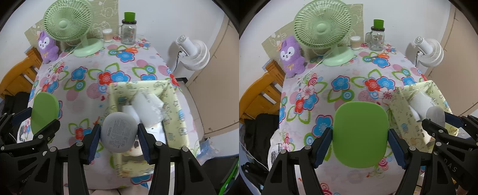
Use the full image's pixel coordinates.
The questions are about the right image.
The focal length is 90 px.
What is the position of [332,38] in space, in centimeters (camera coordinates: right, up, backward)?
(-9.5, 23.3, -25.2)

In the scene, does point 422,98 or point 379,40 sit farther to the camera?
point 379,40

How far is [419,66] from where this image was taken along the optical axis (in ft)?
3.242

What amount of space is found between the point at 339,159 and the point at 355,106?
71mm

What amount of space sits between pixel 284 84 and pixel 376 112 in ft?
1.755

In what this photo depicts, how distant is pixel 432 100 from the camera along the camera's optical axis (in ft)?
0.762

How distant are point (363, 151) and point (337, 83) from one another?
0.300 m

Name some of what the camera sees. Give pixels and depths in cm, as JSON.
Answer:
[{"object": "green case", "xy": [360, 134], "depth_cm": 10.8}, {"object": "flowered tablecloth", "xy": [343, 84], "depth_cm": 34.8}]

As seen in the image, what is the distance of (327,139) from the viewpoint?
0.301 ft

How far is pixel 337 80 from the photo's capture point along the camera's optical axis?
0.357 metres

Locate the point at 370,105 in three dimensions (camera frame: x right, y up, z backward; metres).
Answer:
(0.014, -0.001, -0.116)

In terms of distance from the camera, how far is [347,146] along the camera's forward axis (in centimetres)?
10.5

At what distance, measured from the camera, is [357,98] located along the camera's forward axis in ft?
1.028

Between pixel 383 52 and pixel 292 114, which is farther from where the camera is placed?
pixel 383 52

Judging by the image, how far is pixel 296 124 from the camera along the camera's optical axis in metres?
0.277

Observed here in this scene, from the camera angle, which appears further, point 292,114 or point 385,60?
point 385,60

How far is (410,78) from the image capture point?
1.156ft
